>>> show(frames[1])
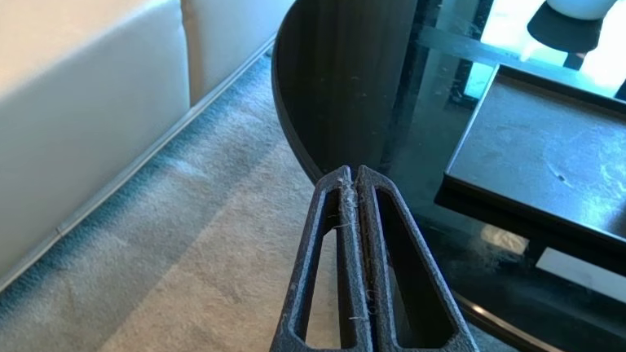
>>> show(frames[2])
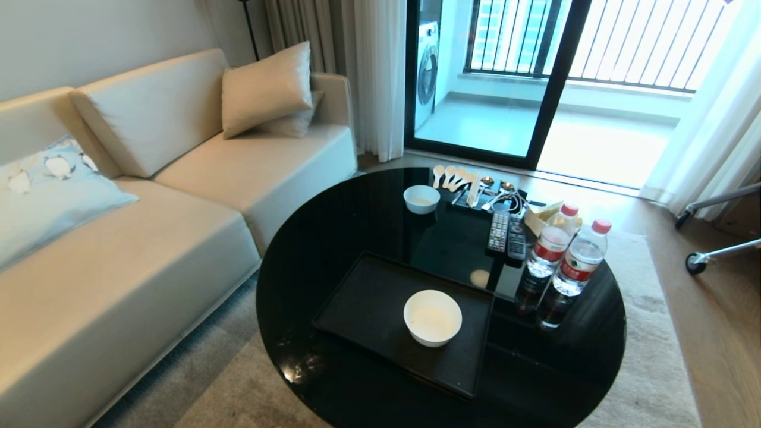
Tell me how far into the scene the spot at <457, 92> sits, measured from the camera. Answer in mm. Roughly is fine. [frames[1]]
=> 661
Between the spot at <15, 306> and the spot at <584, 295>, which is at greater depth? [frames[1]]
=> spot at <15, 306>
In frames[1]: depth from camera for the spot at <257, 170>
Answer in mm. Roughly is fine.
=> 1175
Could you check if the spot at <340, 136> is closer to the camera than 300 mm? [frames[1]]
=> No
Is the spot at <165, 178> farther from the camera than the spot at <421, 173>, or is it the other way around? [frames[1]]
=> spot at <165, 178>
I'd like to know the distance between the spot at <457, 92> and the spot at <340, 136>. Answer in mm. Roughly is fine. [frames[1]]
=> 179
